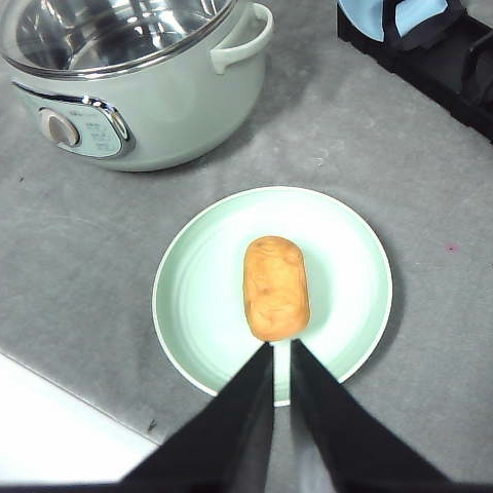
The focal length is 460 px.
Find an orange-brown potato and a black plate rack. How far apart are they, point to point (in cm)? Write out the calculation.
Orange-brown potato: at (275, 292), depth: about 34.8 cm
Black plate rack: at (483, 91), depth: about 46.8 cm
Gap across the image: about 28.0 cm
Depth gap = 46.8 - 34.8 = 12.0 cm
Distance = sqrt(gap across the image^2 + depth gap^2) = sqrt(28.0^2 + 12.0^2) = 30.5 cm
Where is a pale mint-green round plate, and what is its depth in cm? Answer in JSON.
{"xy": [206, 339], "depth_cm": 38.7}
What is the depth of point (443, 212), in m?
0.43
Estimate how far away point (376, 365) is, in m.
0.37
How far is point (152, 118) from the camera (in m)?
0.41
